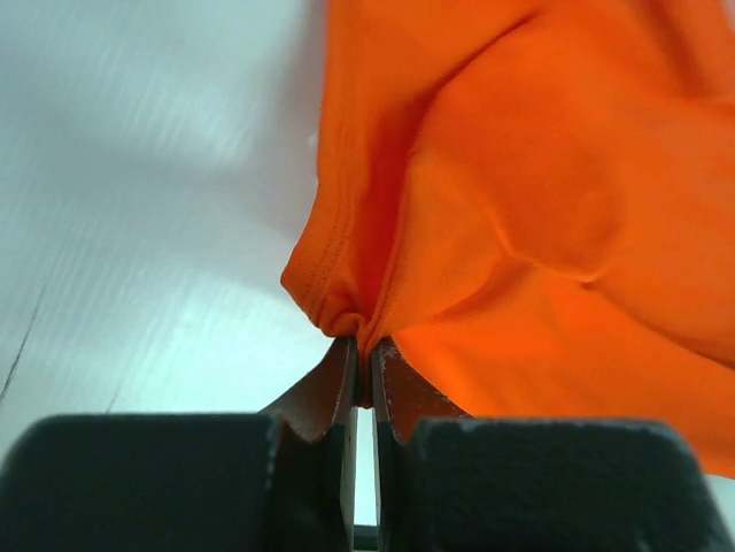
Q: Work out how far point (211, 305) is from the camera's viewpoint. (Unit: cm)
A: 21.5 cm
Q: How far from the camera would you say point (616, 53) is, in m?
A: 0.227 m
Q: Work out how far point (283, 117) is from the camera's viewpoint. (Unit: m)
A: 0.203 m
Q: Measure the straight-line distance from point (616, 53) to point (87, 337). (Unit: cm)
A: 28.8 cm
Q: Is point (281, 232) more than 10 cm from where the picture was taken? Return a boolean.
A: true
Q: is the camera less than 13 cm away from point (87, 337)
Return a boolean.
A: false
